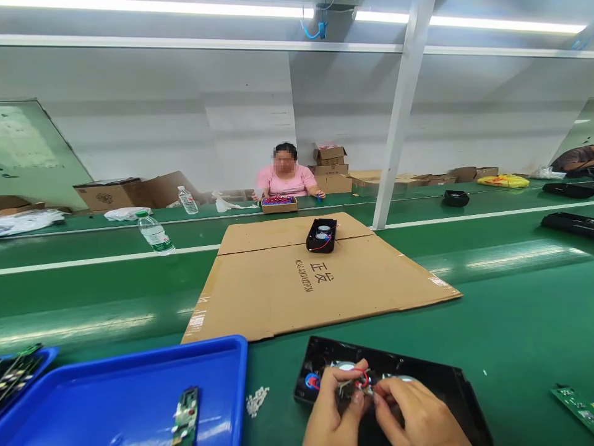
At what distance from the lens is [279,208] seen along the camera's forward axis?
110.5cm

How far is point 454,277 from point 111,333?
869 mm

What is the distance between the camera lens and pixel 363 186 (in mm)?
1350

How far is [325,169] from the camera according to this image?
9.279ft

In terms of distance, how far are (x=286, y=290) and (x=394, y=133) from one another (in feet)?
2.38

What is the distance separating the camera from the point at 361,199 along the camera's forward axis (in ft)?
4.68

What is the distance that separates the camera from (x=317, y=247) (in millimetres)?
645

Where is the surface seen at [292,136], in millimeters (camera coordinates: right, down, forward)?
(-54, -1396, 2365)

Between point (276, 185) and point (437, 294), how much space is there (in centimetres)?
133.9

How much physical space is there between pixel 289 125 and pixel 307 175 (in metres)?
1.25

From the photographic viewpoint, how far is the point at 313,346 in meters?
0.33

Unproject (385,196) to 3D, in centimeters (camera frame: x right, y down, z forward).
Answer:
(35.5, -14.0, 76.5)

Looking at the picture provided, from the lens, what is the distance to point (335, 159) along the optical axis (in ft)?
9.77

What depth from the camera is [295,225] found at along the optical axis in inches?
35.38

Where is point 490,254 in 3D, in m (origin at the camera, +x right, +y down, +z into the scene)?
(0.672, 0.145, 0.649)

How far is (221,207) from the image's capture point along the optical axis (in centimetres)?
124.3

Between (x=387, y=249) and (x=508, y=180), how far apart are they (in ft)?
5.35
